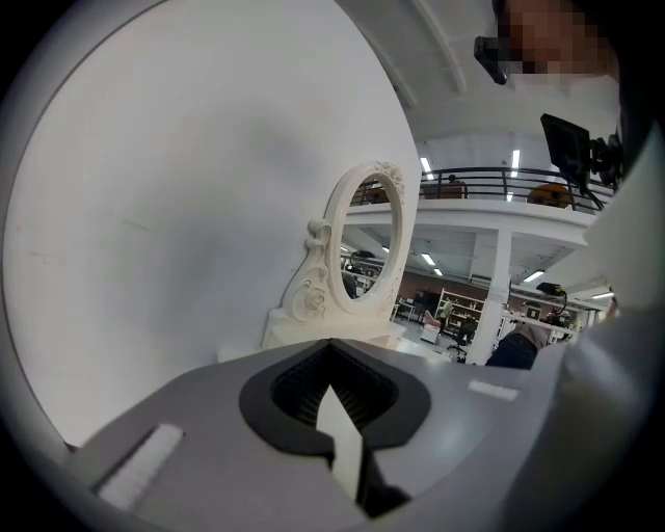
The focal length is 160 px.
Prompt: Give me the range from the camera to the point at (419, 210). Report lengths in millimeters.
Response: 2740 millimeters

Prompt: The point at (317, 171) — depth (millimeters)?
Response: 453 millimeters

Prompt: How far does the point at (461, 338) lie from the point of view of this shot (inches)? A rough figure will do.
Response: 144 inches

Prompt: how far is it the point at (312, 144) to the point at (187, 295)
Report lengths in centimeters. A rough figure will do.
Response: 53 centimeters

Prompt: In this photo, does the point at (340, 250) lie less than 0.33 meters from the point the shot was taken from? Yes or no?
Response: no

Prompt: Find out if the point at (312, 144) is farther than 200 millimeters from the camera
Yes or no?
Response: yes

